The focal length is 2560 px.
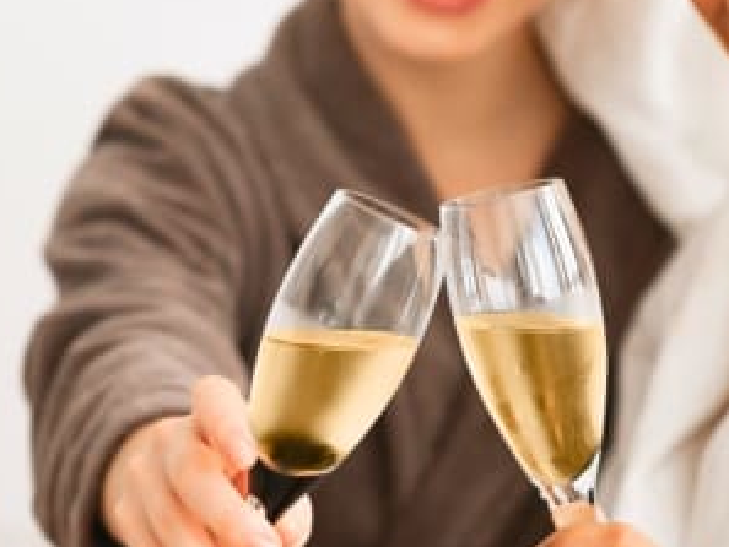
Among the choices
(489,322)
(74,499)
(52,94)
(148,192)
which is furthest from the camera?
(52,94)

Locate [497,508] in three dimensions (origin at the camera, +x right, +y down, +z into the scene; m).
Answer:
(0.12, 0.21, 2.31)

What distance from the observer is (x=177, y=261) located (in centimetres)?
222

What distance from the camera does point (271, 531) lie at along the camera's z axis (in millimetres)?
1591

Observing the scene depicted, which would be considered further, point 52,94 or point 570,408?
point 52,94

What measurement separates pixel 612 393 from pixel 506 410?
786 mm

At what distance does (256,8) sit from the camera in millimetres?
3877

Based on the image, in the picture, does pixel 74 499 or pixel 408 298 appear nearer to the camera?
pixel 408 298

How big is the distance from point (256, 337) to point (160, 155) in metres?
0.18

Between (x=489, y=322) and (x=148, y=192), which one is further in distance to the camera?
(x=148, y=192)

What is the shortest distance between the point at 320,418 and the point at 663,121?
37.2 inches

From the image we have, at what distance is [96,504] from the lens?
1.89 meters

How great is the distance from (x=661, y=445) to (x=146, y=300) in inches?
17.2

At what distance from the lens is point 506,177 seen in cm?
243

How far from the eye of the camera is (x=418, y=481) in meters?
2.32

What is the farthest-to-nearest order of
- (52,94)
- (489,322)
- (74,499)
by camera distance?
(52,94) → (74,499) → (489,322)

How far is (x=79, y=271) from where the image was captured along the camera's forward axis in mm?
2191

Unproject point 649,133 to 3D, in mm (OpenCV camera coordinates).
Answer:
(269, -133, 2416)

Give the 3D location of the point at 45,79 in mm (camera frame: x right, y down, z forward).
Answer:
(-476, -290, 3882)

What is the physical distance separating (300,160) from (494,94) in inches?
8.1

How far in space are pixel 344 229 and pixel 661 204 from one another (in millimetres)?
920

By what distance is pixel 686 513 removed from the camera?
2.08 meters

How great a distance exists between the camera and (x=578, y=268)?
156 cm
